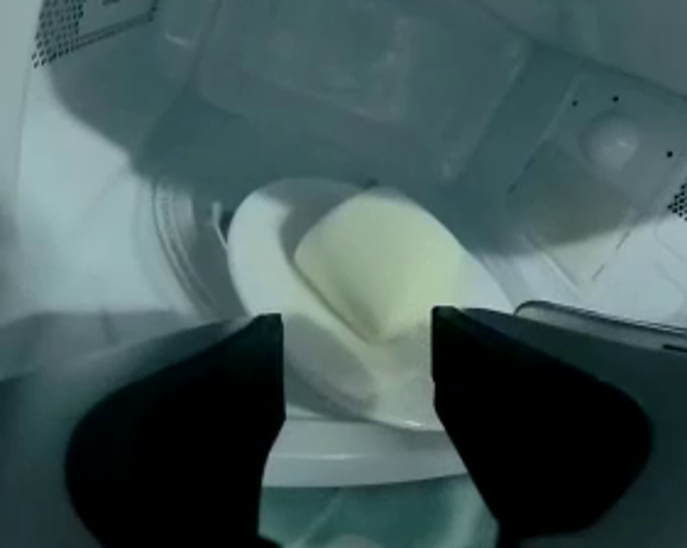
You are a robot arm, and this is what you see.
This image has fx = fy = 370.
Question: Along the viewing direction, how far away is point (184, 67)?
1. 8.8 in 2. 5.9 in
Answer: 1

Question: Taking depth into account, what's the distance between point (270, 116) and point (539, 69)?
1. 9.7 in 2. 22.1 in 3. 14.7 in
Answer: 1

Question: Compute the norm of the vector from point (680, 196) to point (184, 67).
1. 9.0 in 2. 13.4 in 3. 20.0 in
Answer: 2

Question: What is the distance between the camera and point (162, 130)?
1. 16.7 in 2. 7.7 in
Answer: 2

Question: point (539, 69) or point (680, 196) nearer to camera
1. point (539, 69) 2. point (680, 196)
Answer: 2

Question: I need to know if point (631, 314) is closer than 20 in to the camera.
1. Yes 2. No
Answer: 1

